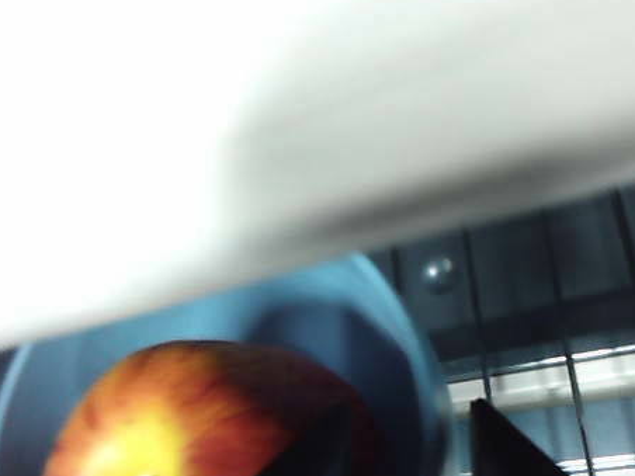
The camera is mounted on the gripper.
Left/right direction to push the blue bowl at pixel (335, 311) to the apple at pixel (186, 419): left.
The vertical direction in the picture that takes the apple at pixel (186, 419) to the blue bowl at pixel (335, 311) is up.
